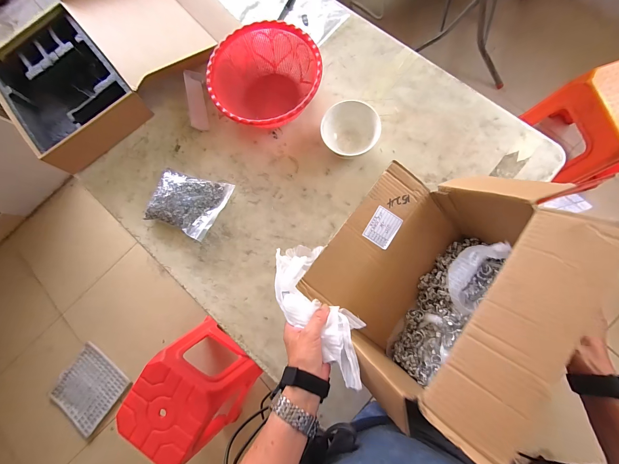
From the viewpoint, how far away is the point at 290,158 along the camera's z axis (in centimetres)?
64.6

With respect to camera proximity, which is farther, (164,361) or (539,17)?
(539,17)

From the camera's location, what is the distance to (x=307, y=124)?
2.135 feet

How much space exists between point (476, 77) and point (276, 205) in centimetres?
131.9

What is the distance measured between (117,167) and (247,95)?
0.377m

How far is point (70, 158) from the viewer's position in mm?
649

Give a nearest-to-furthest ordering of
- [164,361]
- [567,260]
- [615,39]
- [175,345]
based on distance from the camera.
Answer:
[567,260] < [164,361] < [175,345] < [615,39]

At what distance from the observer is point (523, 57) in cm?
122.6

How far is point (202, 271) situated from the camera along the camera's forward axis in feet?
2.047

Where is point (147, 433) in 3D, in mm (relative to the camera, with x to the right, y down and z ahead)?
(-510, 633, 847)

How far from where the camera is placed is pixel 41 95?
71.9cm

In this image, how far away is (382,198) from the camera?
461 millimetres

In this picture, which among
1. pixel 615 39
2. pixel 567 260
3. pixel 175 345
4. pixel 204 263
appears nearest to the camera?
pixel 567 260

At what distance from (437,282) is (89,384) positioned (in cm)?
164.5

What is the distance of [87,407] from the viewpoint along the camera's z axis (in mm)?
1265

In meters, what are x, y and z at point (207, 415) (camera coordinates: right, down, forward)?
(-0.315, 0.569, 0.833)

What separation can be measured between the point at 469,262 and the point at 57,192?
2.050 m

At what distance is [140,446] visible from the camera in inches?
32.95

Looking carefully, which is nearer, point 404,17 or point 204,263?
point 204,263

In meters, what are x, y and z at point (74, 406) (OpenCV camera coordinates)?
(-1.119, 0.830, 1.282)

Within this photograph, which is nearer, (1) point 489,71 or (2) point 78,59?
(2) point 78,59

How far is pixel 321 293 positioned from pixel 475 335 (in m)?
0.215

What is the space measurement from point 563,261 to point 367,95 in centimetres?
53.0
